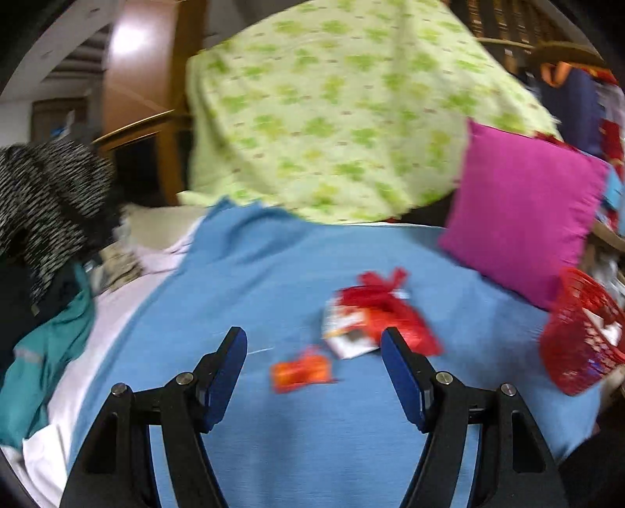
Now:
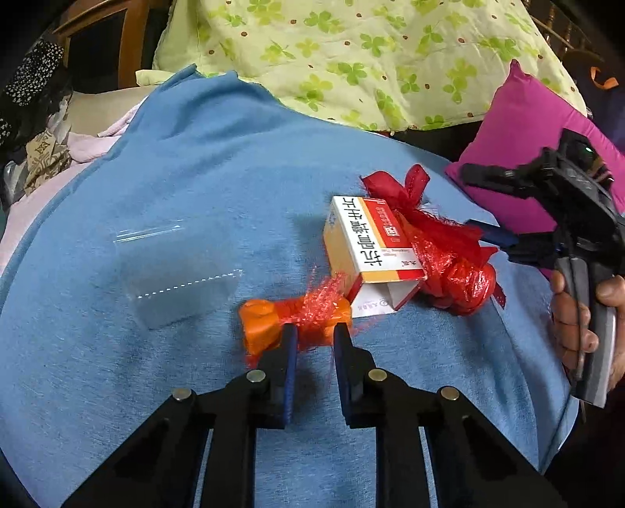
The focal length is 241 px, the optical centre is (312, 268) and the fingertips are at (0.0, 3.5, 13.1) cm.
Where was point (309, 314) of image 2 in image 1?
[302, 366]
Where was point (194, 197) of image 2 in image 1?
[246, 308]
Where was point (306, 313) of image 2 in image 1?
[301, 366]
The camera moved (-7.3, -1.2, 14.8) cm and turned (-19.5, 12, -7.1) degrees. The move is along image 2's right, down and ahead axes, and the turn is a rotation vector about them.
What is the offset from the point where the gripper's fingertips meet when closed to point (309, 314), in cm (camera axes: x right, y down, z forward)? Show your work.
In image 1: (302, 366)
Lens distortion: small
With the camera's turn undone = (302, 366) rotated by (19.5, -12, 7.1) degrees = (246, 276)
Shift in x = 246 - 309 = -63 px
Pixels from centre = 246 - 312 = -66 px
Depth = (focal length × move right - pixels from centre × move ahead) / shift = (241 × (-7.3) - (-66) × 14.8) / (-63) = (-1759.3 - (-976.8)) / (-63) = -782.5 / (-63) = 12.4 cm
Right of the camera = (x - centre x) × depth / focal length = (309 - 312) × 12.4 / 241 = -0.2 cm
Down from the camera = (y - centre y) × depth / focal length = (314 - 268) × 12.4 / 241 = 2.4 cm
Offset = (right, down, depth) - fingertips = (-0.2, 2.4, 12.4) - (0.0, 3.5, 13.1) = (-0.2, -1.1, -0.7) cm
Between the fingers? maybe
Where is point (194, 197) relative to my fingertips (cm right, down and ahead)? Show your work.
In image 1: (246, 308)
Lens distortion: too large to triangulate
Estimated depth ≈ 21.1 cm
Right of the camera ≈ -11.7 cm
Down from the camera ≈ -7.1 cm
Offset = (right, down, depth) - fingertips = (-11.7, -7.1, 21.1) - (0.0, 3.5, 13.1) = (-11.7, -10.6, 8.0) cm
Between the fingers? no
